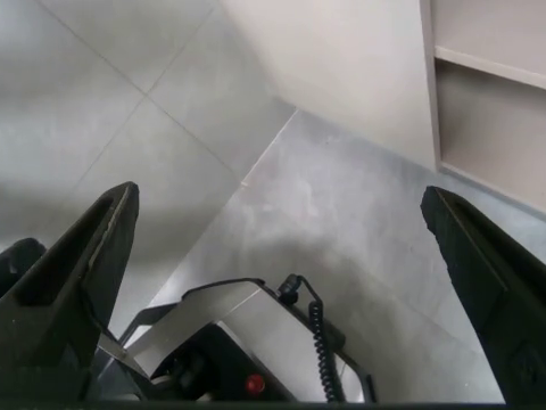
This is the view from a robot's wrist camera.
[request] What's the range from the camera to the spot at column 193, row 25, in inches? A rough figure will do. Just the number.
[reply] 27
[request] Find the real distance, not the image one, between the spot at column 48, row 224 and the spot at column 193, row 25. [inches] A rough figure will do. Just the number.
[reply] 18
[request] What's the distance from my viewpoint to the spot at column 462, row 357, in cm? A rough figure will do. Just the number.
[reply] 66
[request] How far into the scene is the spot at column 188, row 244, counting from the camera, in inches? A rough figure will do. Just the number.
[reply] 39
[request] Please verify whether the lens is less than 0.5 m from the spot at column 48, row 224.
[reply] No
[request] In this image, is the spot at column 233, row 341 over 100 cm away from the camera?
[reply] No
